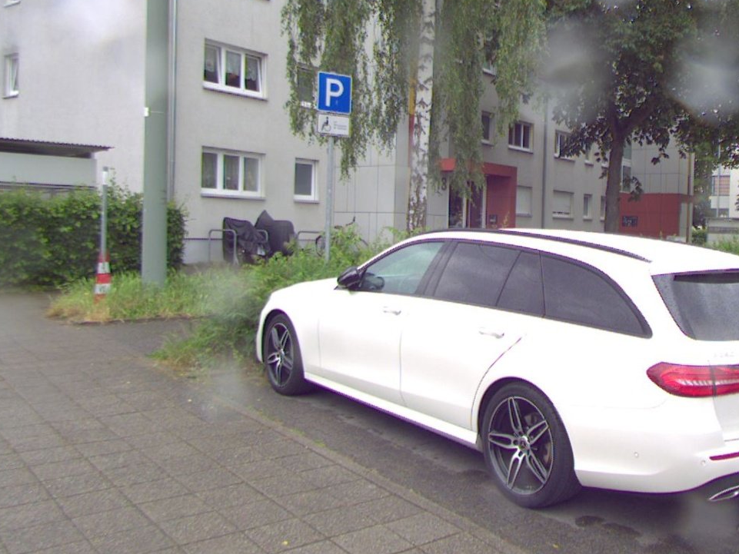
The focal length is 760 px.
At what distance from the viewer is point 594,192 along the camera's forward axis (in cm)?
3652

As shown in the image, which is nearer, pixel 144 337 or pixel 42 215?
pixel 144 337

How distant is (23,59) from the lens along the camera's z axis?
23165mm

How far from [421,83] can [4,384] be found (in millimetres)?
8336

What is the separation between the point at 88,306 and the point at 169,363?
110 inches

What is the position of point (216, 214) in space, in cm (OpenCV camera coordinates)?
(-386, -156, 2033)

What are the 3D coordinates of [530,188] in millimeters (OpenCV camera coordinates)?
(6949, -3674, 32225)

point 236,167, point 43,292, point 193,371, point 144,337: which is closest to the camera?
point 193,371

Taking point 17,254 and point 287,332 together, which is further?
point 17,254

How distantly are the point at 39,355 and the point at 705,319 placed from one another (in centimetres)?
638

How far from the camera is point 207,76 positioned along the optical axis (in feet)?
78.5

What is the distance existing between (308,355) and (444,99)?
923 centimetres

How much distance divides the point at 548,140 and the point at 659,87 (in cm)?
953

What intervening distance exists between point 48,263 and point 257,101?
9.21m

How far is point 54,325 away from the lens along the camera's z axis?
31.0ft

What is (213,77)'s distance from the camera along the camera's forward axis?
2033cm

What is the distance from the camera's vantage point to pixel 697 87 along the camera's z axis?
24.4 metres

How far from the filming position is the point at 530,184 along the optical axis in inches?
1259

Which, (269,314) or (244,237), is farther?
(244,237)

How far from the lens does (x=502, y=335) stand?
4.37 meters

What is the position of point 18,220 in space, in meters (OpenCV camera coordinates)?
(-5.50, -0.88, 12.95)

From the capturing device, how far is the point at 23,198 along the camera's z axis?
1318 cm

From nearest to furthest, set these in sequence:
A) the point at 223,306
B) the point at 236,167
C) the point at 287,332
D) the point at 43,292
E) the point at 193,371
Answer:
the point at 287,332 → the point at 193,371 → the point at 223,306 → the point at 43,292 → the point at 236,167
